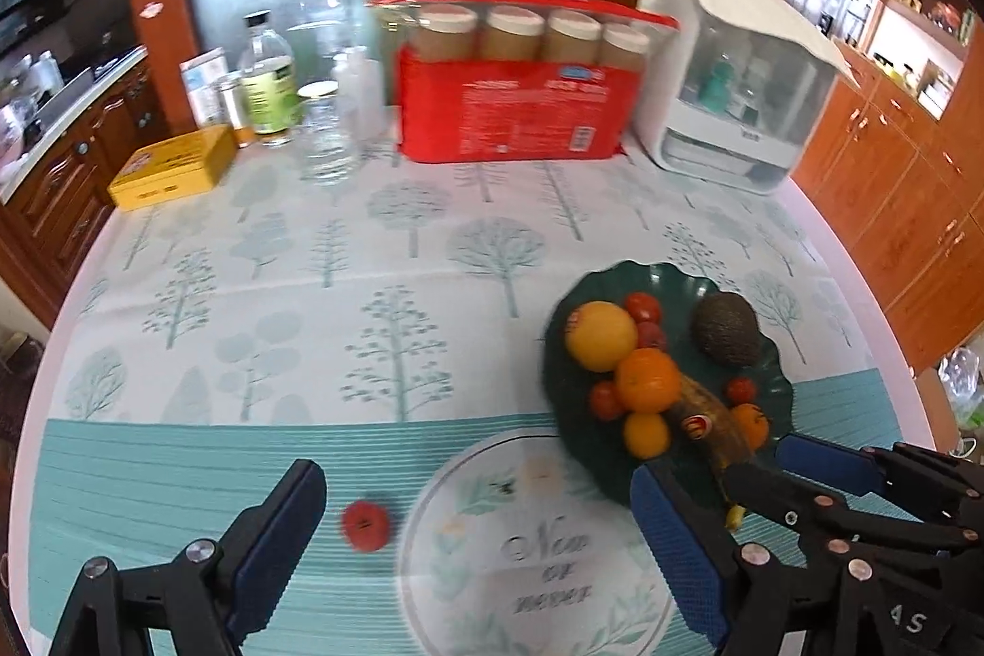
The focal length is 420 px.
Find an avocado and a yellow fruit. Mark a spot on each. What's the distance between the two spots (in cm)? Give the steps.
Avocado: pixel (728, 328), depth ≈ 30.3 cm
Yellow fruit: pixel (600, 334), depth ≈ 29.5 cm
Offset in the image plane ≈ 12.1 cm
Depth offset = 30.3 - 29.5 = 0.8 cm
Distance = sqrt(offset in the image plane^2 + depth offset^2) = sqrt(12.1^2 + 0.8^2) = 12.1 cm
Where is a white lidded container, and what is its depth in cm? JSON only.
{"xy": [734, 83], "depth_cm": 38.0}
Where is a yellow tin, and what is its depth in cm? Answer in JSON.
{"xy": [174, 168], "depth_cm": 39.6}
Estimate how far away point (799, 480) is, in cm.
11.0
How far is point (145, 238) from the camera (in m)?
0.39
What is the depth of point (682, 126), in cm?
42.5
